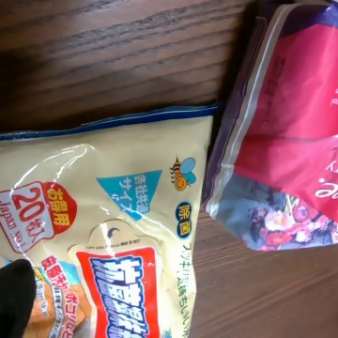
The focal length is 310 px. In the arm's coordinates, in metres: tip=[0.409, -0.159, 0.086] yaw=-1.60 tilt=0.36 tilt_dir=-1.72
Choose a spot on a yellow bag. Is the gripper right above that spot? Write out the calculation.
Yellow bag: pixel (103, 245)
Where the gripper would land: (140, 180)
Gap right in the image ≈ -0.022 m
Gap up in the image ≈ -0.033 m
Image right, in the arm's axes = (cos(yaw), sin(yaw)) = (cos(-1.60), sin(-1.60)) = (-0.029, -1.000)
Image up, in the arm's axes = (-sin(yaw), cos(yaw)) = (1.000, -0.029)
Move = gap right · image right + gap up · image up = -0.022 · (-0.029, -1.000) + (-0.033) · (1.000, -0.029) = (-0.032, 0.023) m
Target = tip + move = (0.409, -0.159) + (-0.032, 0.023) = (0.377, -0.136) m
Distance to move = √((-0.032)² + 0.023²) = 0.039 m
Lined up (within 0.02 m)? 0.039 ≥ 0.02, so no
